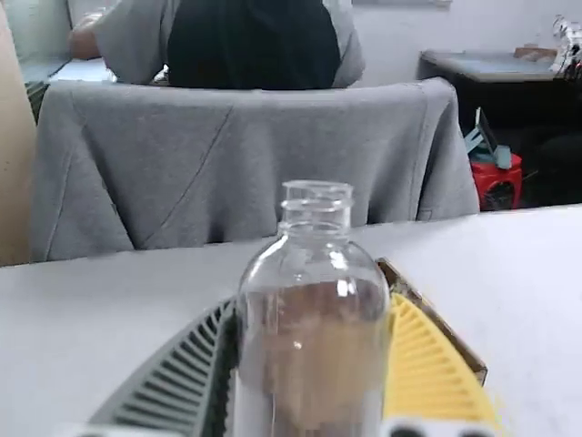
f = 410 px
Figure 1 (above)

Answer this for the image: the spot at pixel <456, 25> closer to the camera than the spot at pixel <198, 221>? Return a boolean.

False

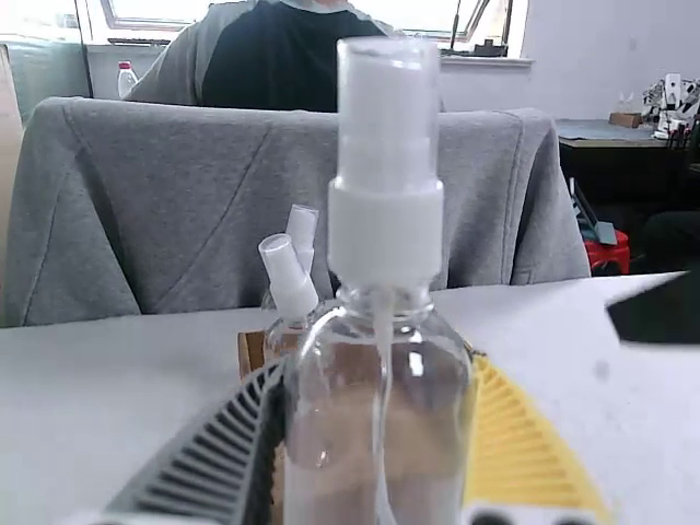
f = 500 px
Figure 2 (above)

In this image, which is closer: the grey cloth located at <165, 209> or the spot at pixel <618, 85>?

The grey cloth located at <165, 209>.

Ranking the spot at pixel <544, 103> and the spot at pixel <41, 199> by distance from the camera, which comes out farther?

The spot at pixel <544, 103>.

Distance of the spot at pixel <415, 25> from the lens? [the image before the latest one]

Approx. 2.321 meters.

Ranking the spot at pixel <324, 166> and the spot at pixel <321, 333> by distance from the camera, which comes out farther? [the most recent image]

The spot at pixel <324, 166>.

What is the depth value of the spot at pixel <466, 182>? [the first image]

Approx. 0.535 meters.

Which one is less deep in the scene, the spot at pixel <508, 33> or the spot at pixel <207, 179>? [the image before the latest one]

The spot at pixel <207, 179>.

